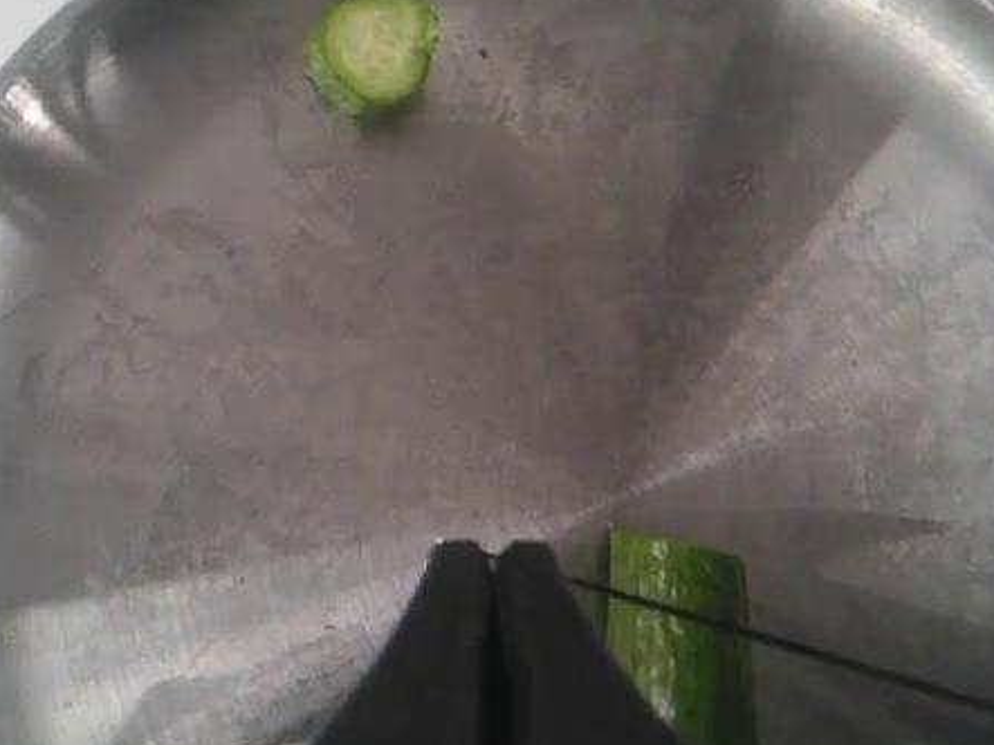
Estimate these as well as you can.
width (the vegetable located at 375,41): 26 mm
